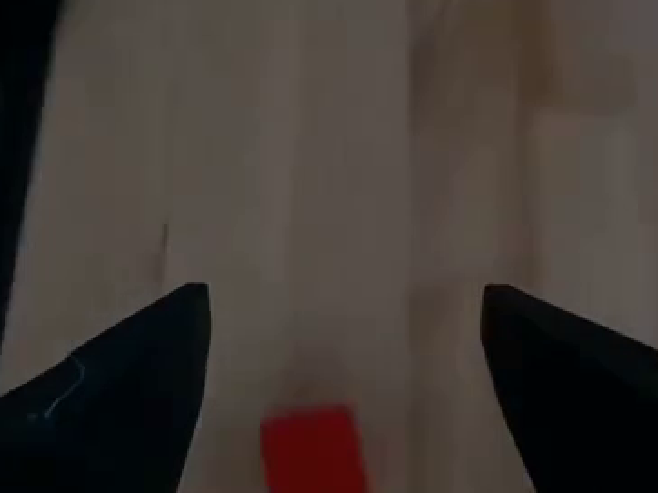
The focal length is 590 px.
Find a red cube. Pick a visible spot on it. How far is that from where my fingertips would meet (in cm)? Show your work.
Where the fingertips would meet: at (351, 305), depth ~ 10.9 cm
Red cube: at (315, 461), depth ~ 21.0 cm
Forward = object depth - fingertip depth = 21.0 - 10.9 = 10.1 cm
Right of the fingertips ~ -0.3 cm
Down from the fingertips ~ 7.3 cm
Distance = sqrt(forward**2 + right**2 + down**2) = sqrt(10.1**2 + (-0.3)**2 + 7.3**2) = 12.5 cm
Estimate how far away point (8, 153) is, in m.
0.24
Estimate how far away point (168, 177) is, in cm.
23.8
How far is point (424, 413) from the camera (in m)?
0.21
